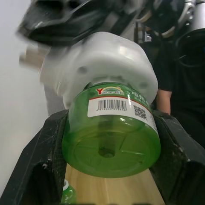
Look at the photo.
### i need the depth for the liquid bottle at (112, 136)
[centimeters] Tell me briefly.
The liquid bottle at (112, 136) sits 6.4 cm from the camera.

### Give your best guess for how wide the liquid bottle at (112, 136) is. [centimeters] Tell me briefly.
Width-wise, the liquid bottle at (112, 136) comes in at 3.7 cm.

